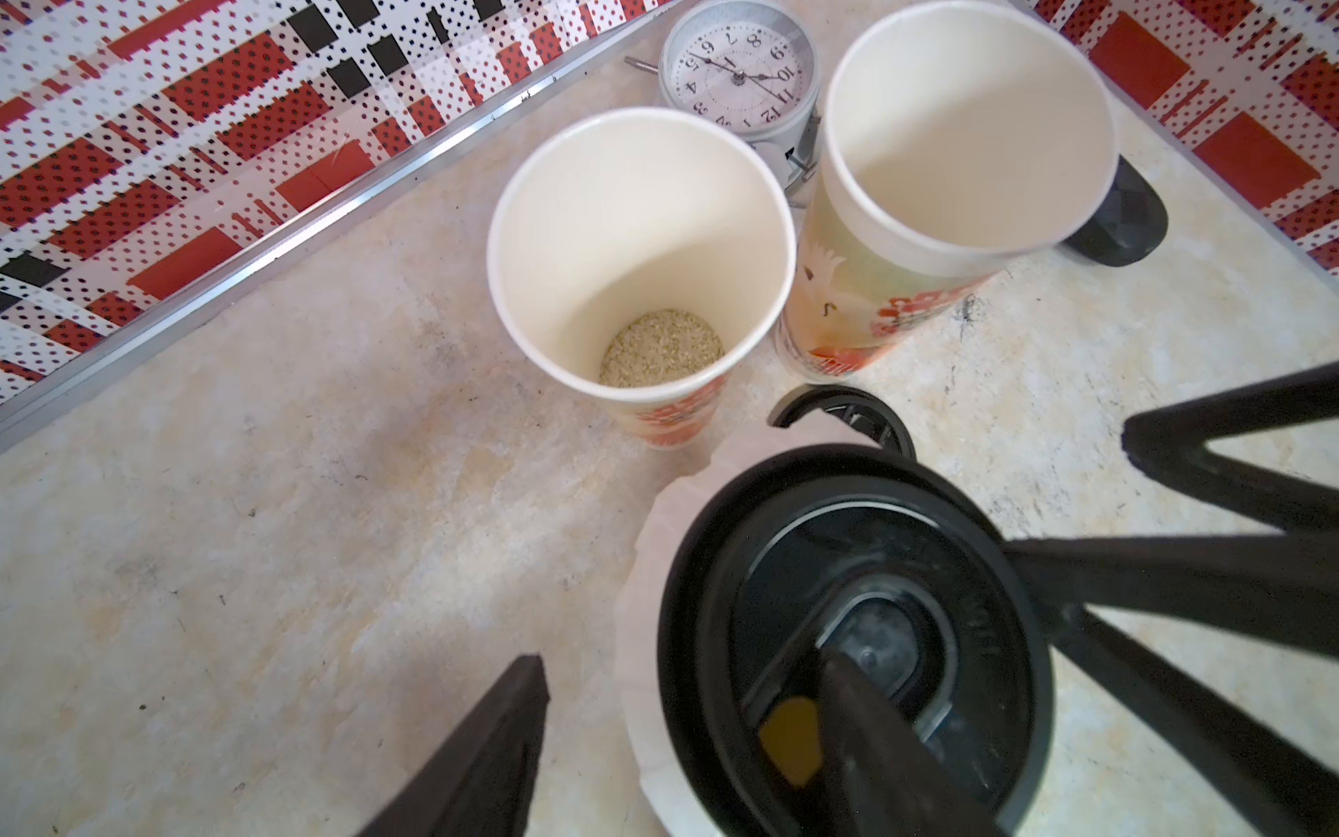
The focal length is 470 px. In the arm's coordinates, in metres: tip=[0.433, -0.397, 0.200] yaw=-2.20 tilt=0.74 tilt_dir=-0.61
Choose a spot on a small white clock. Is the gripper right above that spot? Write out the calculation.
Small white clock: pixel (736, 68)
Spot straight below the gripper: (677, 679)
Gap right in the picture: about 0.038 m
Gap up in the picture: about 0.308 m
Picture right, in the arm's axes = (cos(yaw), sin(yaw)) = (cos(-2.20), sin(-2.20)) = (-0.589, -0.808)
Picture up, in the arm's axes = (-sin(yaw), cos(yaw)) = (0.808, -0.589)
Move = gap right * picture right + gap up * picture up = 0.038 * (-0.589, -0.808) + 0.308 * (0.808, -0.589) = (0.226, -0.212) m
Target = tip + move = (0.433, -0.397) + (0.226, -0.212) = (0.659, -0.609) m
Length of the move = sqrt(0.226^2 + (-0.212)^2) = 0.310 m
Lined up (within 0.02 m)? 0.310 >= 0.02, so no
